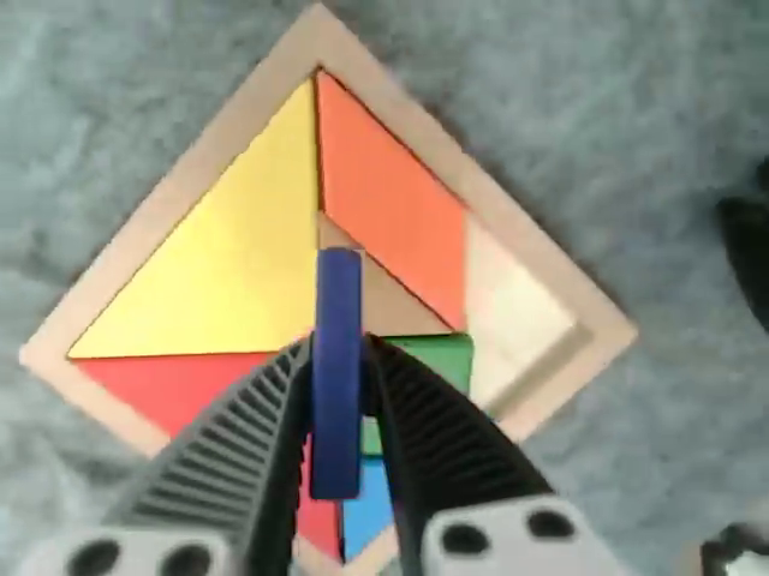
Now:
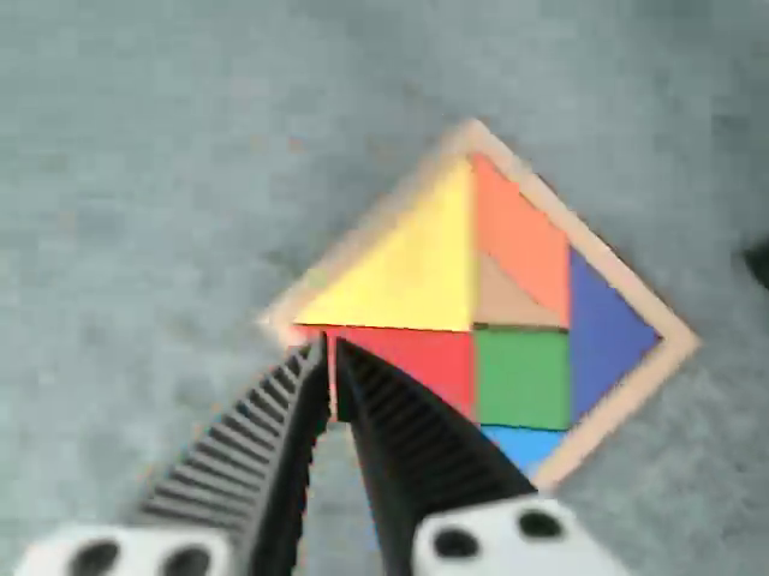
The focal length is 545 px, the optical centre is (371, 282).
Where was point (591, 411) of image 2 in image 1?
hidden
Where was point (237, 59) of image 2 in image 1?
out of view
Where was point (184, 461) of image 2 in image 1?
on the gripper
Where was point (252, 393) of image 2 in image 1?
on the gripper
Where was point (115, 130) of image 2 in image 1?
out of view
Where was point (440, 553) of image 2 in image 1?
on the gripper
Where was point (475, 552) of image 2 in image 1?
on the gripper
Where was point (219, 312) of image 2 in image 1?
out of view
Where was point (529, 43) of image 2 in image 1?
out of view
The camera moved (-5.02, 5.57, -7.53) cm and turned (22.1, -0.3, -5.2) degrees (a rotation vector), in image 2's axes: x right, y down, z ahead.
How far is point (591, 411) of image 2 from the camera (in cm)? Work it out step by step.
In image 1: hidden, so can't triangulate
Estimated depth ≈ 20.3 cm
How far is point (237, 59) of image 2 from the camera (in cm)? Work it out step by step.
In image 1: out of view, so can't triangulate
Estimated depth ≈ 21.7 cm
